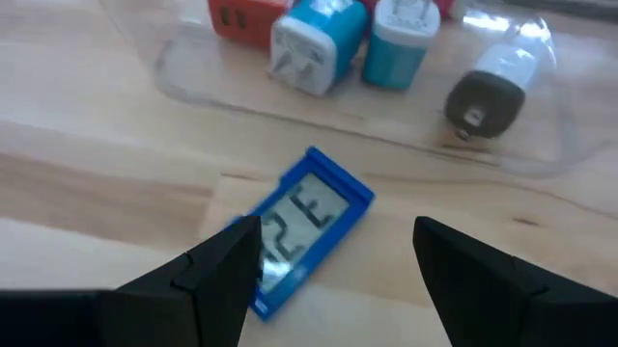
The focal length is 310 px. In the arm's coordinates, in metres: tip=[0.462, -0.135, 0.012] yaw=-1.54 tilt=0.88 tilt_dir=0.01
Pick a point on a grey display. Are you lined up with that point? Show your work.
Grey display: pixel (308, 224)
Spot straight below the gripper: (337, 238)
Error right in the image: about -0.011 m
Error up in the image: about 0.006 m
Image right, in the arm's axes = (cos(yaw), sin(yaw)) = (cos(-1.54), sin(-1.54)) = (0.031, -1.000)
Image up, in the arm's axes = (-sin(yaw), cos(yaw)) = (1.000, 0.031)
Move = error right * image right + error up * image up = -0.011 * (0.031, -1.000) + 0.006 * (1.000, 0.031) = (0.006, 0.011) m
Target = tip + move = (0.462, -0.135) + (0.006, 0.011) = (0.468, -0.124) m
Distance to move = sqrt(0.006^2 + 0.011^2) = 0.013 m
Lined up (within 0.02 m)? 0.013 < 0.02, so yes
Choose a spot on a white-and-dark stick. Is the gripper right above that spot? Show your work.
White-and-dark stick: pixel (488, 87)
Spot straight below the gripper: (337, 238)
Error right in the image: about 0.066 m
Error up in the image: about 0.062 m
Image right, in the arm's axes = (cos(yaw), sin(yaw)) = (cos(-1.54), sin(-1.54)) = (0.031, -1.000)
Image up, in the arm's axes = (-sin(yaw), cos(yaw)) = (1.000, 0.031)
Move = error right * image right + error up * image up = 0.066 * (0.031, -1.000) + 0.062 * (1.000, 0.031) = (0.064, -0.064) m
Target = tip + move = (0.462, -0.135) + (0.064, -0.064) = (0.526, -0.199) m
Distance to move = sqrt(0.064^2 + (-0.064)^2) = 0.091 m
Lined up (within 0.02 m)? 0.091 >= 0.02, so no
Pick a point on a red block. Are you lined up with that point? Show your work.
Red block: pixel (249, 17)
Spot straight below the gripper: (337, 238)
Error right in the image: about -0.042 m
Error up in the image: about 0.115 m
Image right, in the arm's axes = (cos(yaw), sin(yaw)) = (cos(-1.54), sin(-1.54)) = (0.031, -1.000)
Image up, in the arm's axes = (-sin(yaw), cos(yaw)) = (1.000, 0.031)
Move = error right * image right + error up * image up = -0.042 * (0.031, -1.000) + 0.115 * (1.000, 0.031) = (0.114, 0.046) m
Target = tip + move = (0.462, -0.135) + (0.114, 0.046) = (0.576, -0.089) m
Distance to move = sqrt(0.114^2 + 0.046^2) = 0.123 m
Lined up (within 0.02 m)? 0.123 >= 0.02, so no
